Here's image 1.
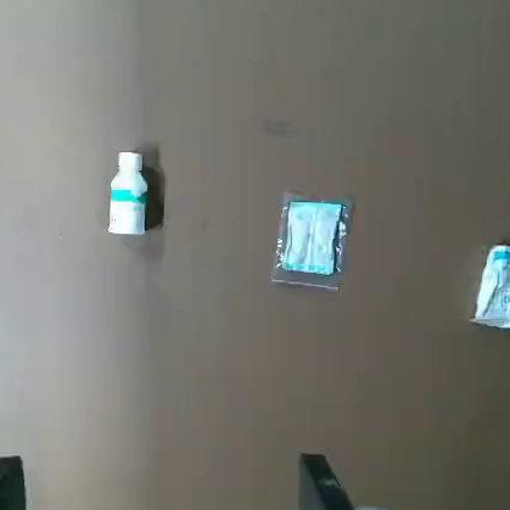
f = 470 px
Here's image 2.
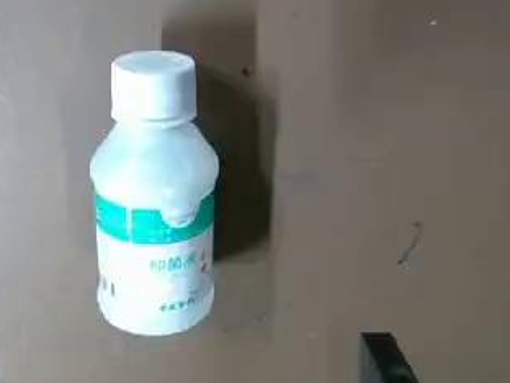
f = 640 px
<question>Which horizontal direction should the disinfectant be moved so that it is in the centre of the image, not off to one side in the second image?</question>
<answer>Right</answer>
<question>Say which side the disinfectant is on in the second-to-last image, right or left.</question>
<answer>Left</answer>
